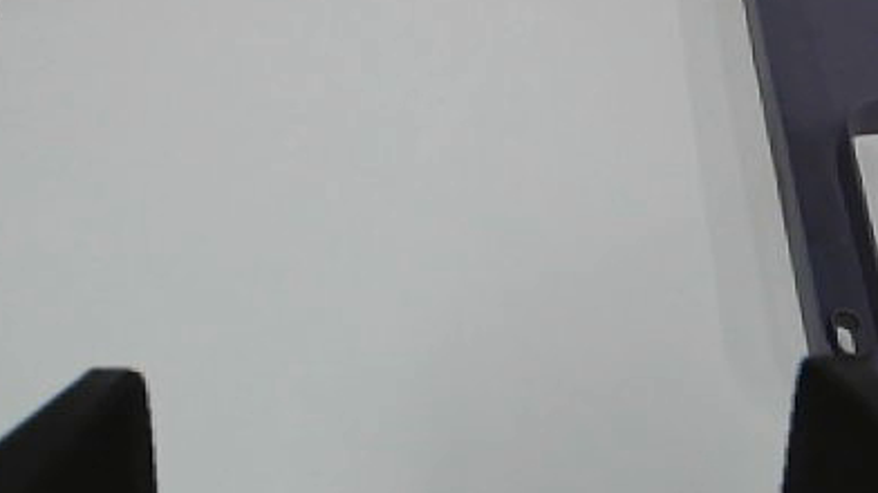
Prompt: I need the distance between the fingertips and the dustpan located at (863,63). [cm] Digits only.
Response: 43.1

